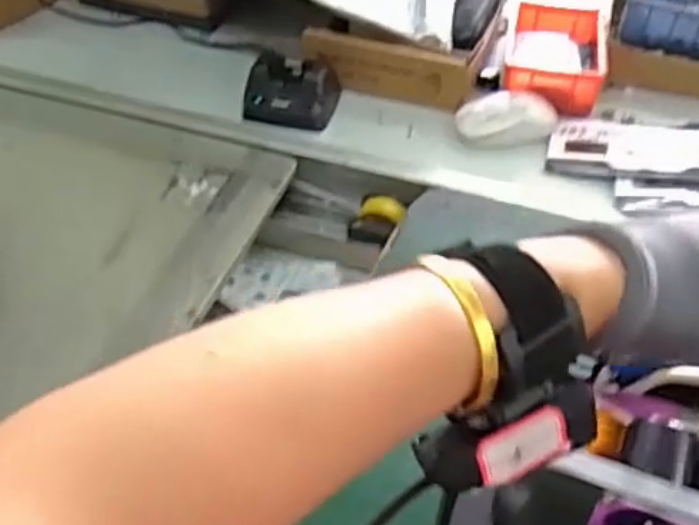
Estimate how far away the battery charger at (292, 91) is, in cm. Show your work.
Endpoints: (245, 83), (338, 103)
Actual span ~ 9.3 cm
Apparent span = sqrt((338 - 245)**2 + (103 - 83)**2) = 95 px
Focal length ~ 830 px
Distance from the camera = focal length * actual span / apparent span = 830 * 9.3 / 95 = 81.3 cm
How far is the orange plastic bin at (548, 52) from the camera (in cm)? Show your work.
Endpoints: (562, 6), (562, 116)
Actual span ~ 11.4 cm
Apparent span = 116 - 6 = 110 px
Distance from the camera = focal length * actual span / apparent span = 830 * 11.4 / 110 = 86.0 cm
